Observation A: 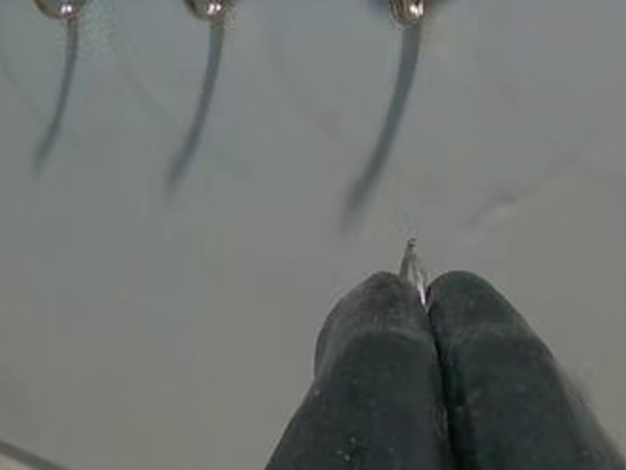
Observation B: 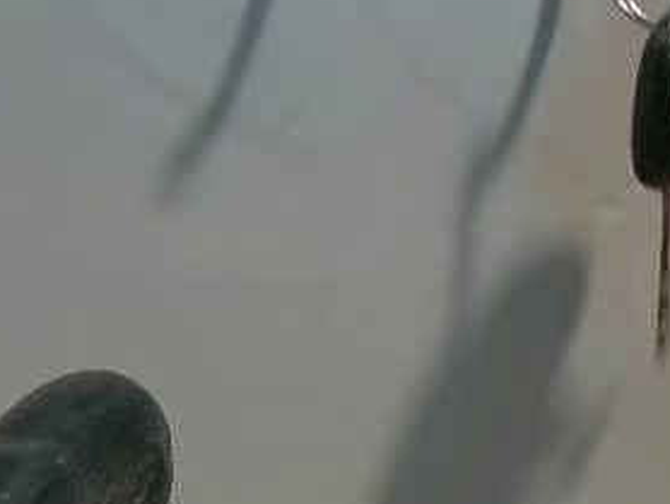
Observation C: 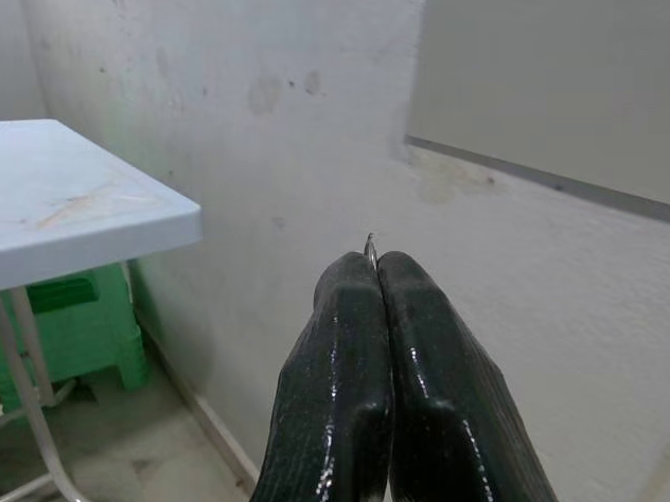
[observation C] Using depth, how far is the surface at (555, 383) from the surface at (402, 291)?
32.2 cm
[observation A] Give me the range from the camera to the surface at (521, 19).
17.7 cm
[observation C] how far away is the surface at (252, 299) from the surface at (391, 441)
69.4 cm
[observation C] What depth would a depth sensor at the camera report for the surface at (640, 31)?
24.5 cm
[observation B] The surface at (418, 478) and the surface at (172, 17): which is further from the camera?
the surface at (418, 478)
